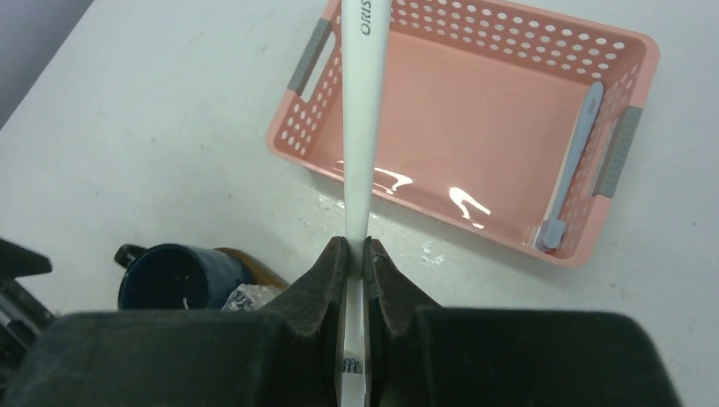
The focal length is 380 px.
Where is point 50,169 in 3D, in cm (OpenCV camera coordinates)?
(-41.4, -4.6, 51.0)

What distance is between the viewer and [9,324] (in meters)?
0.477

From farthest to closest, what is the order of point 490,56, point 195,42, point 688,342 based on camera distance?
point 195,42 → point 490,56 → point 688,342

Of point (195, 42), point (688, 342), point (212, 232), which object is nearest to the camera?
point (688, 342)

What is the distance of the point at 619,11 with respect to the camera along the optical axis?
0.405 m

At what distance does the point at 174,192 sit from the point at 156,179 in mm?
32

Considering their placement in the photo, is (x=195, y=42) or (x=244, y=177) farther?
(x=195, y=42)

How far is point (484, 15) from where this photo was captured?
0.364m

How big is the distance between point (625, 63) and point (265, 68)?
38.5 centimetres

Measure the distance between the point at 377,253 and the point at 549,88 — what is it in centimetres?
36.7

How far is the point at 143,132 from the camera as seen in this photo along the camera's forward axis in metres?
0.493

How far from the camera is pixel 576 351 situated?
0.032m

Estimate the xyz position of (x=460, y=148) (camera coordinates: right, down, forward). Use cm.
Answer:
(10.8, -5.8, 40.9)

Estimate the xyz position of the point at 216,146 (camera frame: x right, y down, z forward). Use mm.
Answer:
(-175, -69, 468)

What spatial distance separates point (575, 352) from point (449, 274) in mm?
369

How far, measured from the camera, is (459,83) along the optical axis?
1.386 ft

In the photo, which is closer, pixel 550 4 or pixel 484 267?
pixel 484 267

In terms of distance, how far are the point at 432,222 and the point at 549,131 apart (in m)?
0.153

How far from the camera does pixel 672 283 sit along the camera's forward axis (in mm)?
348

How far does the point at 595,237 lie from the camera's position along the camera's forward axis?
0.962 feet

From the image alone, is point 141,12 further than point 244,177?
Yes

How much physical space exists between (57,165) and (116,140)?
0.093 meters

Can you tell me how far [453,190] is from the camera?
15.81 inches
